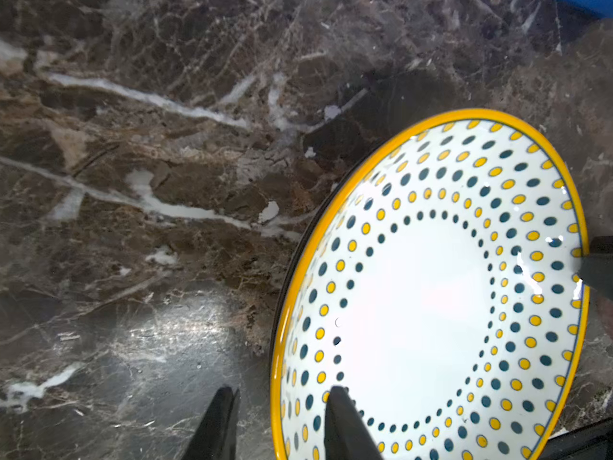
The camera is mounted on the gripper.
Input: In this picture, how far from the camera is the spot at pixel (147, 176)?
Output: Close to 13.5cm.
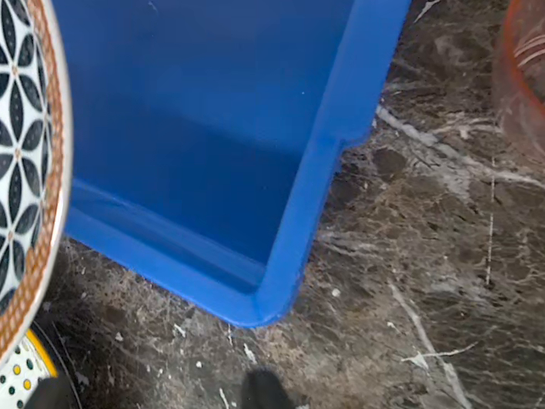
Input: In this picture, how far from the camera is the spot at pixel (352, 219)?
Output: Close to 30.1cm.
